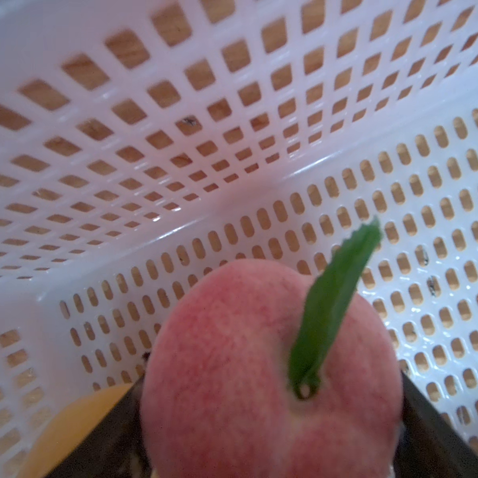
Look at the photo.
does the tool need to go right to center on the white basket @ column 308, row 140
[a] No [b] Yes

b

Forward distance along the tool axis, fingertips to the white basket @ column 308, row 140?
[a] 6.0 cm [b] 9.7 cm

a

